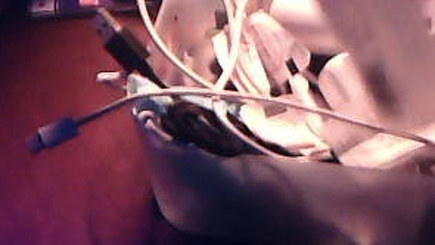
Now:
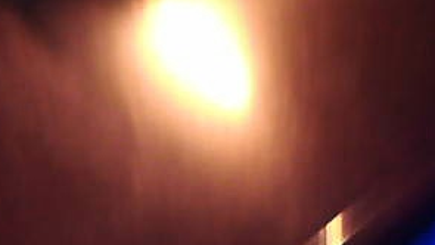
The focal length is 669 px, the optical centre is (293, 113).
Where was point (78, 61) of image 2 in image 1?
out of view
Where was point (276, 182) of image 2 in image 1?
out of view
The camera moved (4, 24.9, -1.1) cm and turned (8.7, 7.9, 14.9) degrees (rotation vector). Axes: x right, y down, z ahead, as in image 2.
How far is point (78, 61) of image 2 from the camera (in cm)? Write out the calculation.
Match in image 1: out of view, so can't triangulate
Estimated depth: about 25.4 cm
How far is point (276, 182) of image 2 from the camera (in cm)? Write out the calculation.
Match in image 1: out of view, so can't triangulate
Estimated depth: about 20.9 cm
